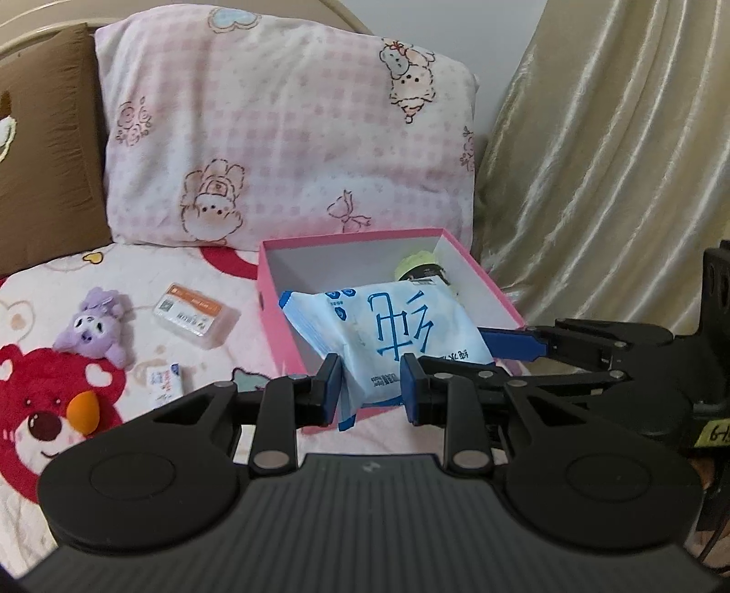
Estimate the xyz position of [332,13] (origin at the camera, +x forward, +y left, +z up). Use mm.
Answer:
(442, 61, 450)

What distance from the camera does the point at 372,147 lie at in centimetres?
49.9

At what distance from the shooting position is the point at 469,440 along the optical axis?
0.067 metres

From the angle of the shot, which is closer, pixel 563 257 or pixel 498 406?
pixel 498 406

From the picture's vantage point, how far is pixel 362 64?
0.439 m

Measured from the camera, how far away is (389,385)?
0.149 meters

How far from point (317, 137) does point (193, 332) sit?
1.057 ft

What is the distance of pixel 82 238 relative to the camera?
0.387m

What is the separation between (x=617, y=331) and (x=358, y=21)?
59.1cm

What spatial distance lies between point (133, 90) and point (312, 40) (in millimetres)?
269

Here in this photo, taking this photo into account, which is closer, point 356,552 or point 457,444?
point 356,552

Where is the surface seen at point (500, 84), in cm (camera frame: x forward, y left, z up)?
(72.7, -34.1, 50.6)

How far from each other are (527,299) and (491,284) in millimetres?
418

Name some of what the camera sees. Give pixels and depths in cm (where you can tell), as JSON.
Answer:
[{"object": "beige curtain", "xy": [616, 160], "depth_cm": 52.9}, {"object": "purple plush toy", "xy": [94, 326], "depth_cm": 30.6}, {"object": "open pink box", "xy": [497, 297], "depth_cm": 43.7}, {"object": "small white packet", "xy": [164, 383], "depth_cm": 31.5}, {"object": "orange-labelled clear case", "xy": [194, 315]}, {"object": "pink pillow", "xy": [283, 137], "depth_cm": 45.5}]

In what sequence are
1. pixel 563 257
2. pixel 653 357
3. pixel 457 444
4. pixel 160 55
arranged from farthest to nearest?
pixel 563 257
pixel 160 55
pixel 653 357
pixel 457 444

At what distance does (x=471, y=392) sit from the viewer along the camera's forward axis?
0.289 ft

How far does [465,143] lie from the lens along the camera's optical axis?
0.542 meters

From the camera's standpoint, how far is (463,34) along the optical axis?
2.003 feet
